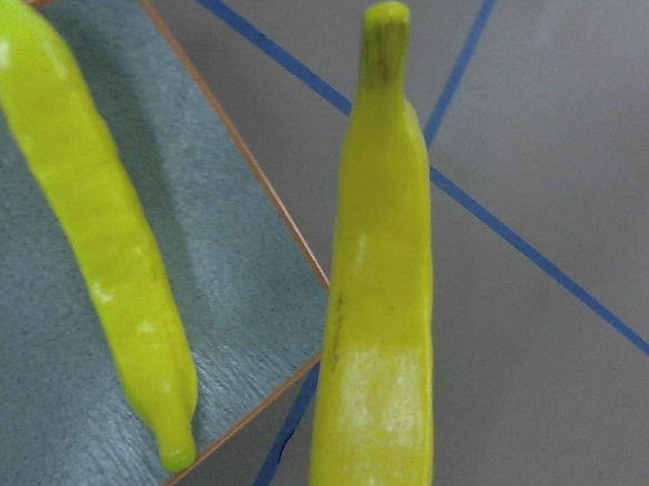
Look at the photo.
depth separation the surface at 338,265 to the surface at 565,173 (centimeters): 21.4
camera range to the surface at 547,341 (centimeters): 39.3
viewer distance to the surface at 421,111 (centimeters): 33.7
